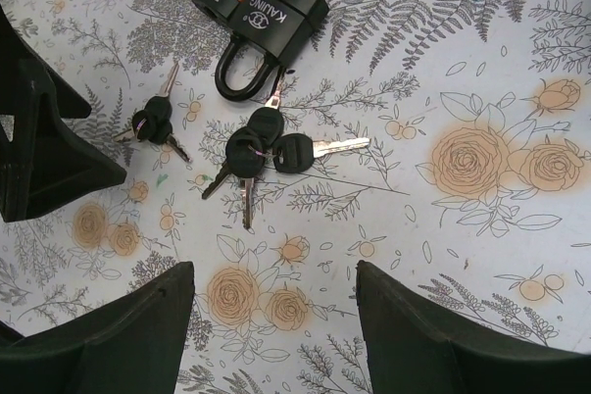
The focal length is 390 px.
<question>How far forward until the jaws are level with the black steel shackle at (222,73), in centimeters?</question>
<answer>17.8 cm.</answer>
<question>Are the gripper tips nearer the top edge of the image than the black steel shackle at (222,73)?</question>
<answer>No.</answer>
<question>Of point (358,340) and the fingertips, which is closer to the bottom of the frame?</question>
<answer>Point (358,340).</answer>
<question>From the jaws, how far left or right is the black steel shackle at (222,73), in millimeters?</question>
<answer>39 mm left.</answer>
